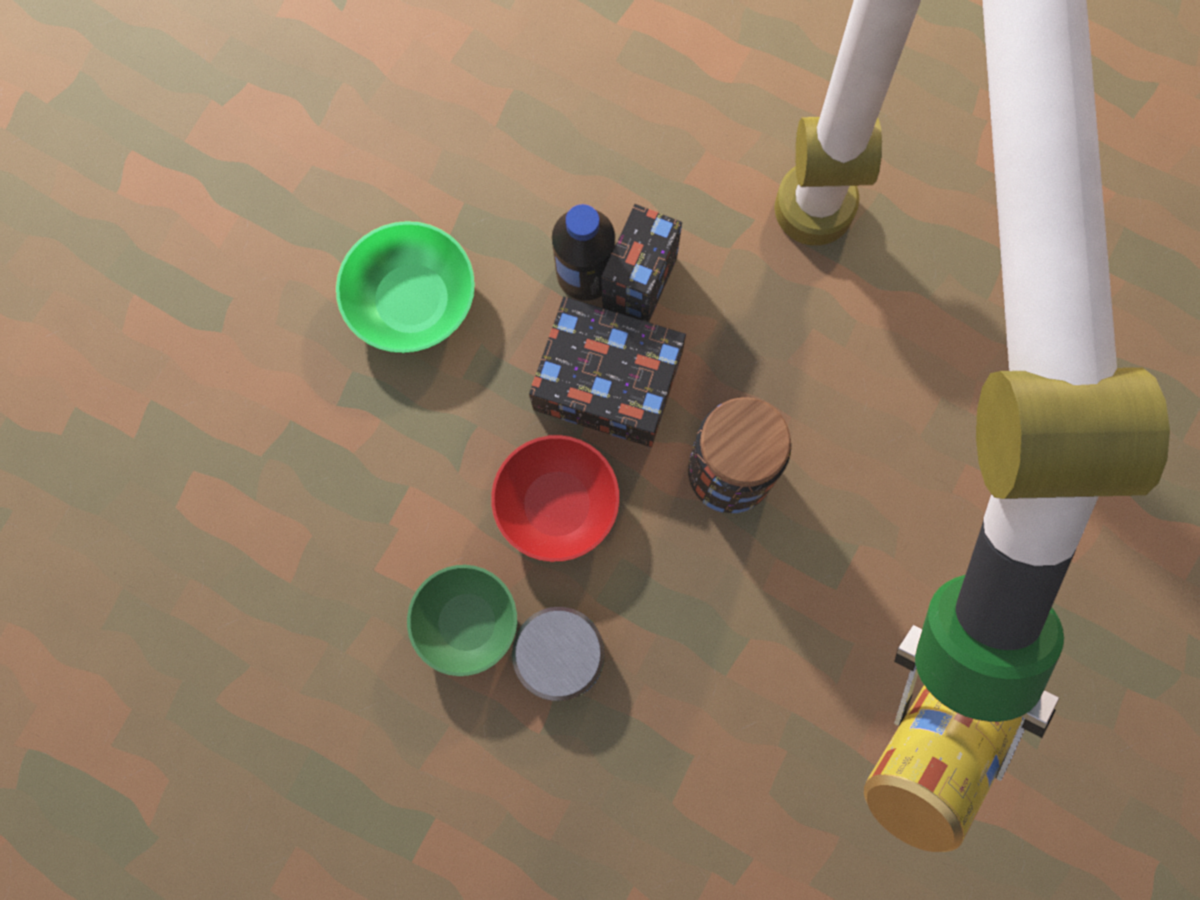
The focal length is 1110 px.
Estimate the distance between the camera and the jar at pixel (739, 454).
about 95.1 centimetres
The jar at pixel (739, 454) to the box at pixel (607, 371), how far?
about 16.8 centimetres
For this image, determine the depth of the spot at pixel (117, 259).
about 114.5 centimetres
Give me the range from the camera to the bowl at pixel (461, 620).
about 105.6 centimetres
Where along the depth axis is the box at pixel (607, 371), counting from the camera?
about 104.8 centimetres
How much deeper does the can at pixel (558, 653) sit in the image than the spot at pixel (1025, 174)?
about 48.5 centimetres
